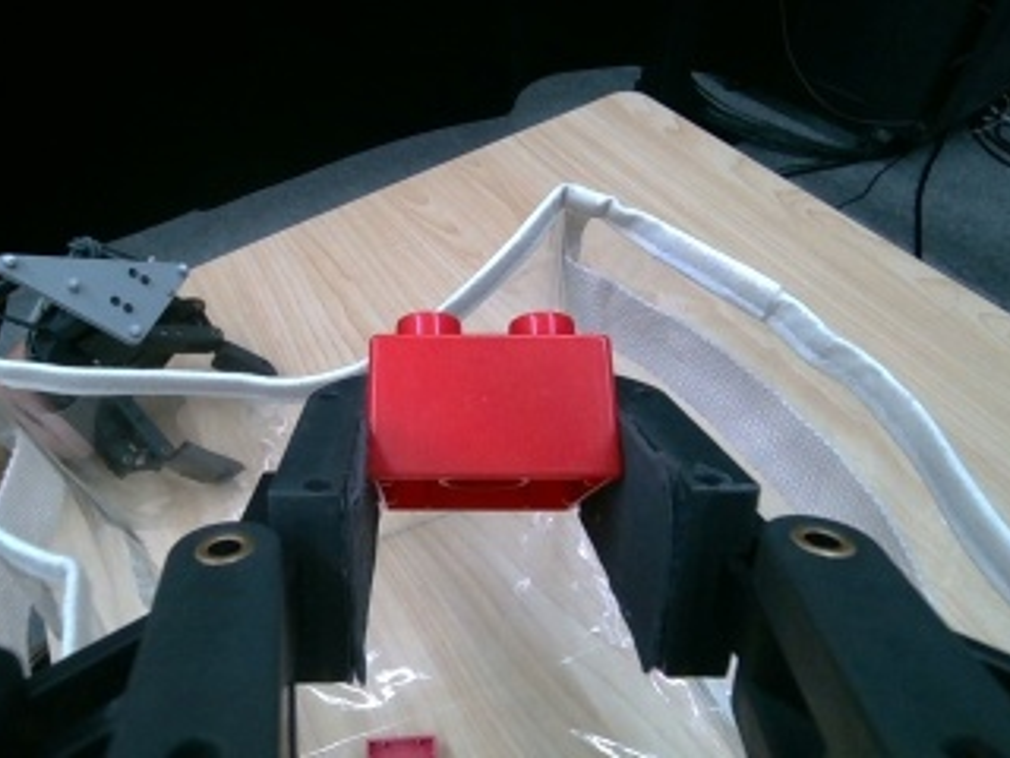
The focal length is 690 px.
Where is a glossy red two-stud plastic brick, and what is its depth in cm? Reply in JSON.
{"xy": [487, 409], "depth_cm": 9.2}
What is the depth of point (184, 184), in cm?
137.3
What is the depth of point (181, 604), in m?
0.06
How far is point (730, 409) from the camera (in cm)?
23.4
